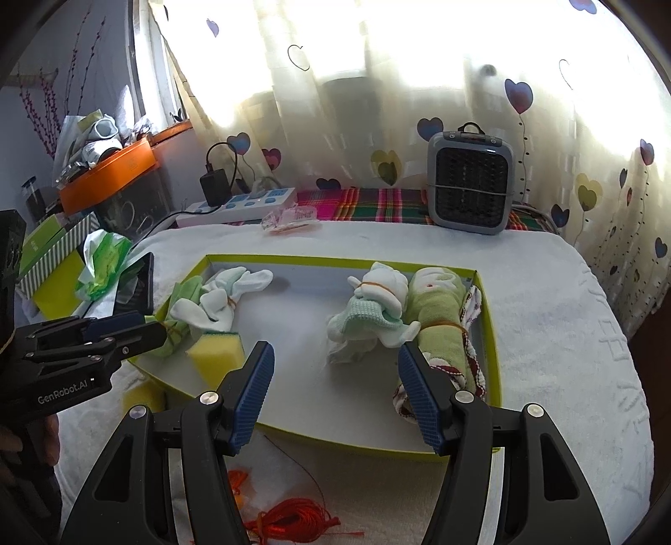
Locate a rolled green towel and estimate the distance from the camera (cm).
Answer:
(440, 319), 15.0 cm

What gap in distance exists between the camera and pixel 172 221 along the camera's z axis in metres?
0.51

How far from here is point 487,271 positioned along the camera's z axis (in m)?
0.24

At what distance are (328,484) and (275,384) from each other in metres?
0.08

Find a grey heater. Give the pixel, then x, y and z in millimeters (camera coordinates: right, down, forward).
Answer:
(470, 189), at (170, -114, 273)

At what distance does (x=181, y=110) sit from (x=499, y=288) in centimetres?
69.2

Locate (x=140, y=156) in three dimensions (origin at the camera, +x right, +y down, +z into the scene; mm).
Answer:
(-434, -282, 410)

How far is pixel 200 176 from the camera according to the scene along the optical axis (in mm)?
516

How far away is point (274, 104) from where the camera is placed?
0.39m

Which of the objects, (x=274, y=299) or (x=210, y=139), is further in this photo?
(x=210, y=139)

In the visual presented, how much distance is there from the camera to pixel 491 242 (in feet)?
0.93

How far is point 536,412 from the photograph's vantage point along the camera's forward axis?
2.23 inches

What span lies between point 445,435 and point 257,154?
509 mm

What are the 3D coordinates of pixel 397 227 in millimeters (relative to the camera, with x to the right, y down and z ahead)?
(86, -73, 337)

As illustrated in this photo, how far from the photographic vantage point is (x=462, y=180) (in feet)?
0.90

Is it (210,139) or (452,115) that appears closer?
(452,115)

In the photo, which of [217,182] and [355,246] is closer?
[355,246]

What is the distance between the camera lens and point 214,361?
0.15 meters

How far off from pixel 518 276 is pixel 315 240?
24.8 cm
